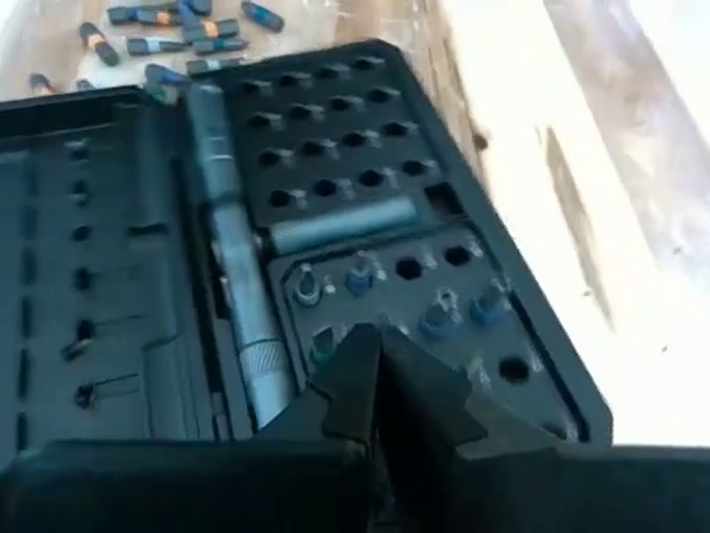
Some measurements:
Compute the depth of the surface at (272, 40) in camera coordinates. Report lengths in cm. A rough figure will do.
22 cm
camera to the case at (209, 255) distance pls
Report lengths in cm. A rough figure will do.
13 cm
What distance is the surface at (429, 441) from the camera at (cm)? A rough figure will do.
7 cm
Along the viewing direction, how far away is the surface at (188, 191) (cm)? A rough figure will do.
15 cm
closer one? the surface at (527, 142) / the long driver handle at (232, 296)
the long driver handle at (232, 296)
